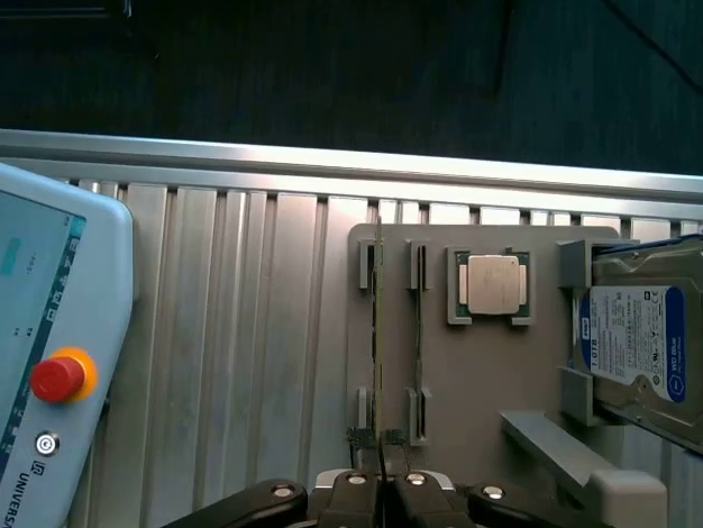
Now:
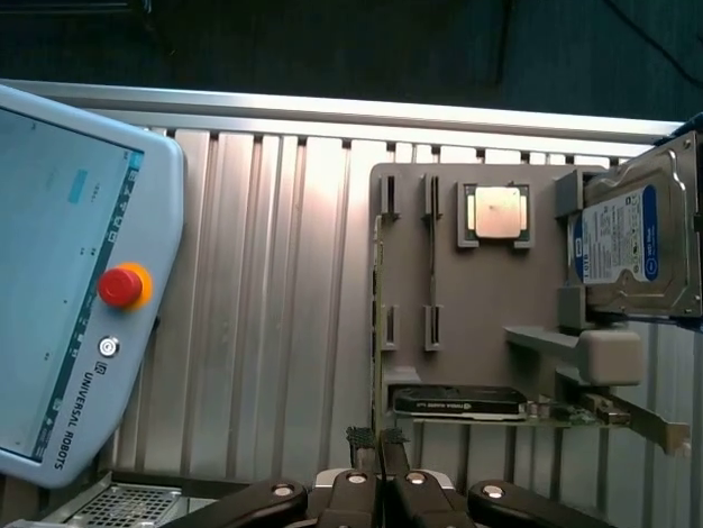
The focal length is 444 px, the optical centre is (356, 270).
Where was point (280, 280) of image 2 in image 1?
[247, 357]
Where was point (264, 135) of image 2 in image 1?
[229, 190]
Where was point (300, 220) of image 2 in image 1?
[270, 289]
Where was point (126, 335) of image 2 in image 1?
[67, 429]
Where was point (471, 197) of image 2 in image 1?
[463, 266]
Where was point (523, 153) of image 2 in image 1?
[523, 211]
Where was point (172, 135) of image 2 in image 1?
[124, 189]
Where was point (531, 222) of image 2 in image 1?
[532, 296]
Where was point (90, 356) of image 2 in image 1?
[25, 455]
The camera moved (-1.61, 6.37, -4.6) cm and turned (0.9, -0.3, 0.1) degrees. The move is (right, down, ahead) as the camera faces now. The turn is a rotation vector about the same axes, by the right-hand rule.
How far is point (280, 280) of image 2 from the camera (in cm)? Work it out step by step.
In image 1: (247, 357)
Lens distortion: small
With the camera's turn undone = (247, 357) rotated by (-0.9, 0.3, -0.1) degrees = (249, 364)
Parallax in y = 364 - 280 = 84 px
Pixels from centre = 364 - 270 = 94 px
Depth = (focal length * move down - pixels from centre * move ahead) / parallax = (444 * 6.37 - 94 * (-4.6)) / 84 = (2828.28 - (-432.4)) / 84 = 3260.68 / 84 = 38.8 cm
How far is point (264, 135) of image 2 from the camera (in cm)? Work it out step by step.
In image 1: (229, 190)
Lens distortion: small
With the camera's turn undone = (229, 190) rotated by (-0.9, 0.3, -0.1) degrees = (232, 198)
Parallax in y = 198 - 135 = 63 px
Pixels from centre = 198 - 270 = -72 px
Depth = (focal length * move down - pixels from centre * move ahead) / parallax = (444 * 6.37 - (-72) * (-4.6)) / 63 = (2828.28 - 331.2) / 63 = 2497.08 / 63 = 39.6 cm
